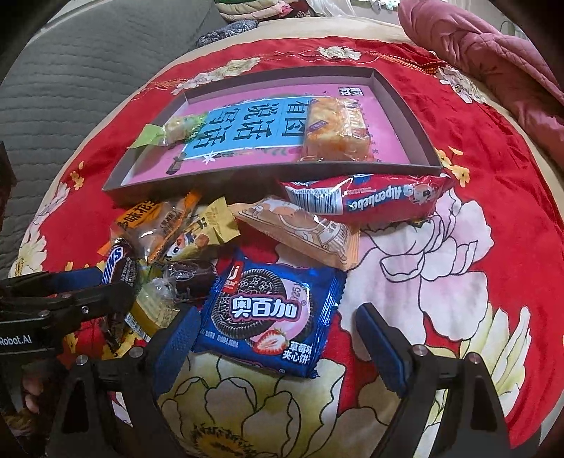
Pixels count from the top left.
Out of the shallow box at x=405, y=106 and the blue cookie packet at x=268, y=314, closest to the camera is the blue cookie packet.
Taking depth into account, the shallow box at x=405, y=106 and the blue cookie packet at x=268, y=314 are 0.211 m apart.
The camera is separated from pixel x=174, y=232 by 0.128 m.
Looking at pixel x=285, y=250 and pixel x=335, y=402, the camera sits closer to pixel x=335, y=402.
Pixel x=222, y=175 is at a depth of 0.136 m.
In this image, the depth of pixel x=410, y=303 is roughly 0.102 m.
From the lens, pixel x=261, y=177 is about 0.133 m away.
From where the picture was taken, pixel x=109, y=277 is about 0.111 m away.
